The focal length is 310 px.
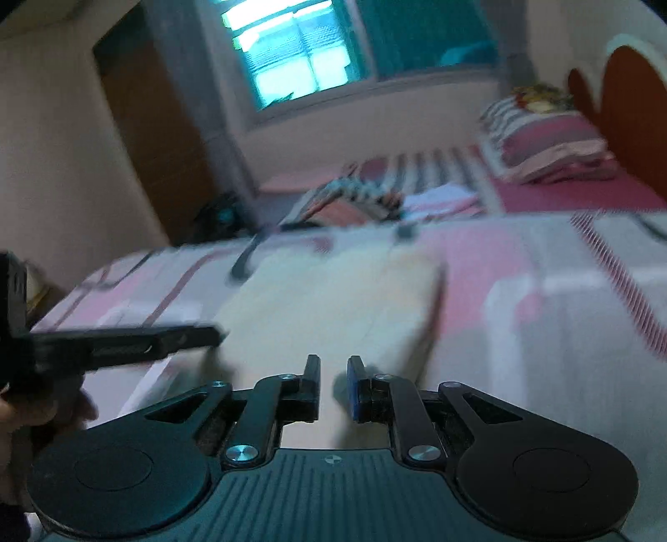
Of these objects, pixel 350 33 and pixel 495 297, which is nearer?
pixel 495 297

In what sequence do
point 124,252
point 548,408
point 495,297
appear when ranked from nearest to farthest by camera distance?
1. point 548,408
2. point 495,297
3. point 124,252

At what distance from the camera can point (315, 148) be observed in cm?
177.8

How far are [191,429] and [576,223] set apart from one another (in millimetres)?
416

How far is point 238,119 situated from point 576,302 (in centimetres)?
206.9

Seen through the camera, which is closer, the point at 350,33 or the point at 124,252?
the point at 350,33

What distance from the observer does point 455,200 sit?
2.991 ft

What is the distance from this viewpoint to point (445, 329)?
0.767 feet

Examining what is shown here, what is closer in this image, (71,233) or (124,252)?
(71,233)

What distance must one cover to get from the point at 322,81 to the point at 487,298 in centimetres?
189.5

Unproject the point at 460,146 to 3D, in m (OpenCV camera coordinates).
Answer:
(0.708, -0.796, 1.516)

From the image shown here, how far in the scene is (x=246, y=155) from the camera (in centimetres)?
188.4

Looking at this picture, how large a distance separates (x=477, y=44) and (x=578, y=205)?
1197 millimetres

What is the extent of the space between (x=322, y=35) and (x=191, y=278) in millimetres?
1810

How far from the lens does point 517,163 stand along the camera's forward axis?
3.198 ft

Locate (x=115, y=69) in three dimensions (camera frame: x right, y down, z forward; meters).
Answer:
(-1.748, -1.757, 1.536)

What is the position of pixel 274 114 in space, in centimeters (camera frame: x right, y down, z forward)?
(-37.8, -110.3, 172.0)

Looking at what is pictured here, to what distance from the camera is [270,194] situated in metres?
1.70

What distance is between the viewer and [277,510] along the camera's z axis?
4.1 centimetres

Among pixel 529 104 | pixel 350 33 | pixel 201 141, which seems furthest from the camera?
pixel 201 141

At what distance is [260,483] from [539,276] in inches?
11.39

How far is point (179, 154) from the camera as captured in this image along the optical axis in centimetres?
192.0

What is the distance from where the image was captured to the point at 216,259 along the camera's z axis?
1.534ft
